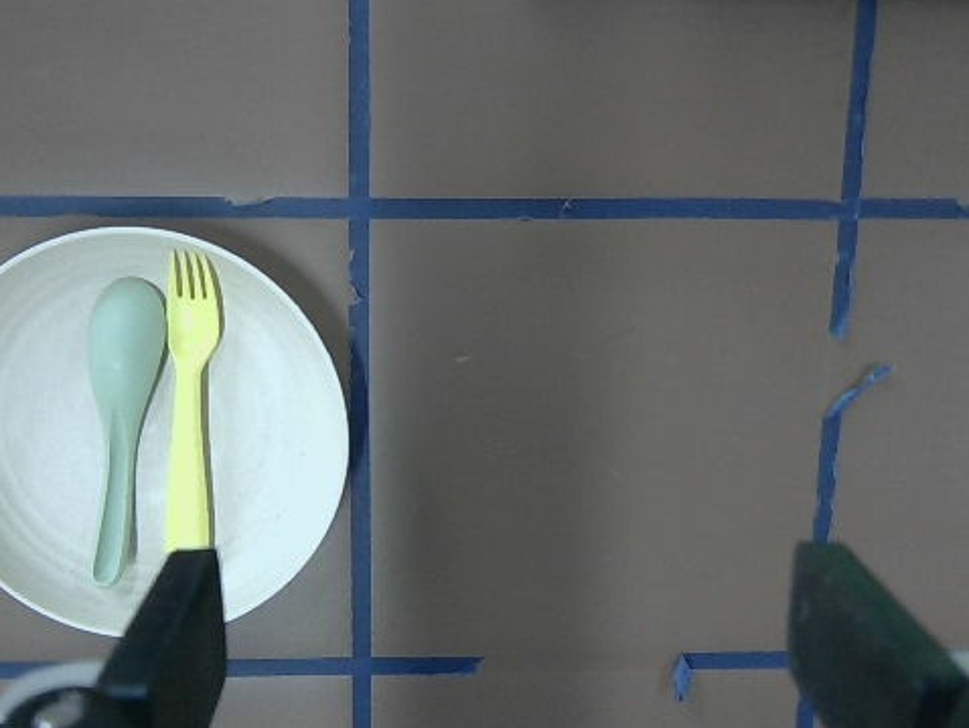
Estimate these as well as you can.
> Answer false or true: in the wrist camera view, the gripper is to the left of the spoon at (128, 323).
false
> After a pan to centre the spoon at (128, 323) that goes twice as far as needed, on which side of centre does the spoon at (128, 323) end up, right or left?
right
